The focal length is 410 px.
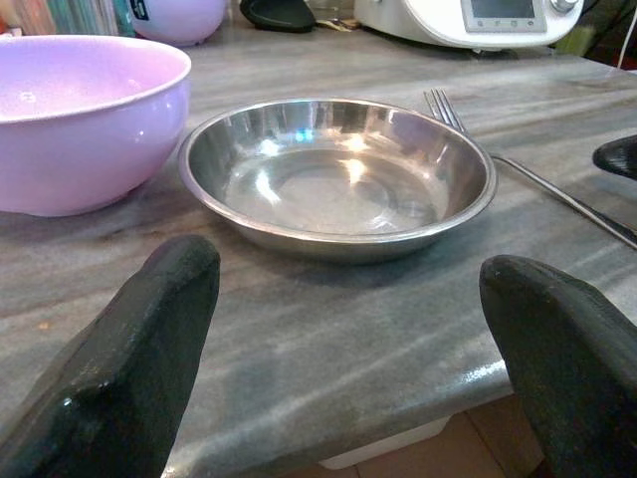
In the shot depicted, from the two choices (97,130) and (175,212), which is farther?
(175,212)

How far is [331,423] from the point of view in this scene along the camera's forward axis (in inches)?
4.79

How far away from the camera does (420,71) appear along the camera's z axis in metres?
0.43

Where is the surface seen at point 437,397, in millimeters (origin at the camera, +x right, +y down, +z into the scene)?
(37, 50, 129)

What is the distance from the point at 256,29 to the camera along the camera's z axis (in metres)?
0.59

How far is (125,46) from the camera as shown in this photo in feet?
0.77

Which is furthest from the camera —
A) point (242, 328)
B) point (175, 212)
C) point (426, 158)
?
point (426, 158)

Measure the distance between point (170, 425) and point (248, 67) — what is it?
0.42 meters

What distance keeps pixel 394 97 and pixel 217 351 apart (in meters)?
0.30

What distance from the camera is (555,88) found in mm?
406

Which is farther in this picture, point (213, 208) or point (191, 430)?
point (213, 208)

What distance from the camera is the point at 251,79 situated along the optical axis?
1.305 ft

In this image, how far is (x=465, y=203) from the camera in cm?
20.0

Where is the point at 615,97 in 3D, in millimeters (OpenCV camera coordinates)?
(282, -138, 387)

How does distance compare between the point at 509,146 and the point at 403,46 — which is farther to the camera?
the point at 403,46

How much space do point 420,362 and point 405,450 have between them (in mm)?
32

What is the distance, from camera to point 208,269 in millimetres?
89

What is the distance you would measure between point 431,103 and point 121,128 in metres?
0.27

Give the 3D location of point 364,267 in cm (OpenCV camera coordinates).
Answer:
(1.8, 1.2, 17.5)

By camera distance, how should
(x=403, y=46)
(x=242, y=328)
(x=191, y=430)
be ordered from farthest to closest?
(x=403, y=46) > (x=242, y=328) > (x=191, y=430)

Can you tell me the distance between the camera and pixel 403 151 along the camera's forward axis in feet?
0.80

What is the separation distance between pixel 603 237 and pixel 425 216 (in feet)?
0.29

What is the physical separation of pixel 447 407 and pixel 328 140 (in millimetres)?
173
